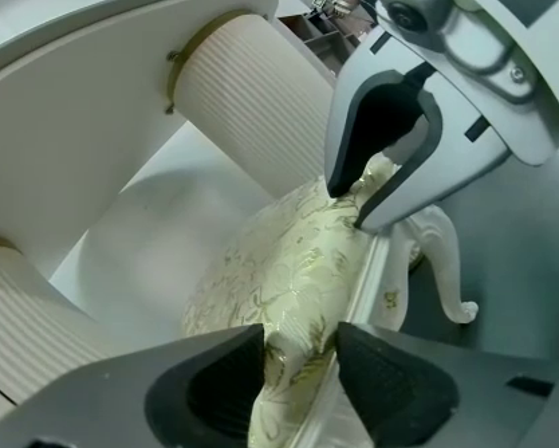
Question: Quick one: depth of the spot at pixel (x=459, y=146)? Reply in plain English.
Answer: Estimated at 6.5 cm.

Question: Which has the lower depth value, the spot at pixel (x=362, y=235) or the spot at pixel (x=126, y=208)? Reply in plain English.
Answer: The spot at pixel (x=362, y=235) sits closer.

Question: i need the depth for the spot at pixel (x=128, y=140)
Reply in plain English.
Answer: Roughly 38.0 cm from the viewpoint.

